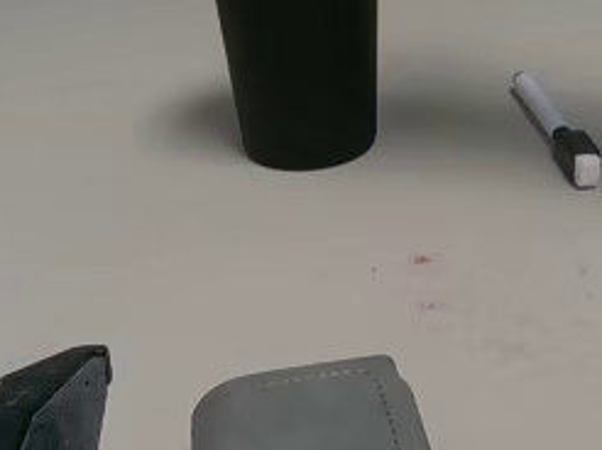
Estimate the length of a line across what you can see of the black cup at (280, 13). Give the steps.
True size ≈ 6.3 cm
Edges: (219, 13), (375, 13)
Size in the image = 375 - 219 = 156 px
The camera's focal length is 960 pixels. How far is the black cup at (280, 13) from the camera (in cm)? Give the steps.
Distance from the camera = focal length * true size / size in the image = 960 * 6.3 / 156 = 38.8 cm
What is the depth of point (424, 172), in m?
0.397
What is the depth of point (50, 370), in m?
0.107
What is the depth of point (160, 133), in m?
0.459
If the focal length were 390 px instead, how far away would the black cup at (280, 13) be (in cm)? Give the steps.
Distance from the camera = focal length * true size / size in the image = 390 * 6.3 / 156 = 15.8 cm
